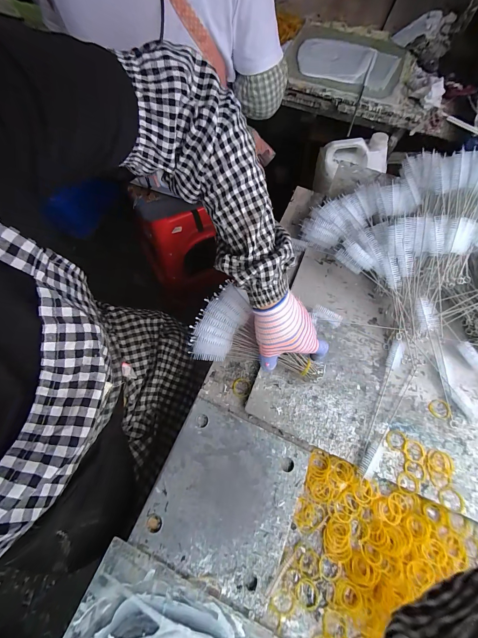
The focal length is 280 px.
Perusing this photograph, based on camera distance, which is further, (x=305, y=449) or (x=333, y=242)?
(x=333, y=242)

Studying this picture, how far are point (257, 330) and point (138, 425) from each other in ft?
1.008

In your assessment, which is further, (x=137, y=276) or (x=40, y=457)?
(x=137, y=276)

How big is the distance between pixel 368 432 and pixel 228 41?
2.229ft

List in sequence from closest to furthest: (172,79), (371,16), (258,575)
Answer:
1. (172,79)
2. (258,575)
3. (371,16)

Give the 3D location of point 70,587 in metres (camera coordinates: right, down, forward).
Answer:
(-0.520, 0.807, 0.921)

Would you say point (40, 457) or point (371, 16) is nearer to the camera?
point (40, 457)

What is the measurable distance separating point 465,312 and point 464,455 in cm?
21.2

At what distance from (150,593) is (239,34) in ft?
2.784

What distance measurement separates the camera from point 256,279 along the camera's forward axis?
0.325 metres

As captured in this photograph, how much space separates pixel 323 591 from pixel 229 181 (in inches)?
20.36

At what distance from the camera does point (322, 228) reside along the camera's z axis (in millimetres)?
489

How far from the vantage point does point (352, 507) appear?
0.422 m

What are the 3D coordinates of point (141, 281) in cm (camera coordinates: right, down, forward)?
(-53.0, -21.5, 147.5)

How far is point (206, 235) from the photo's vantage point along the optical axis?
0.902 meters

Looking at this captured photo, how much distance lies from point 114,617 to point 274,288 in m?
0.447

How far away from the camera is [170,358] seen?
22.56 inches

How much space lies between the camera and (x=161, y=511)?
16.11 inches

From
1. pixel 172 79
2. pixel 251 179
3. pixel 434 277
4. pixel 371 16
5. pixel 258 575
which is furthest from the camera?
pixel 371 16

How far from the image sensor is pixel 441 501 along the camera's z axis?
0.417 m

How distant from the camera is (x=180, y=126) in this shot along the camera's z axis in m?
0.252

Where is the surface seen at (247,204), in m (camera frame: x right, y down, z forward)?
(0.009, -0.128, 0.296)

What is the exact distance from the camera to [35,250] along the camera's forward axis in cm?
21.9
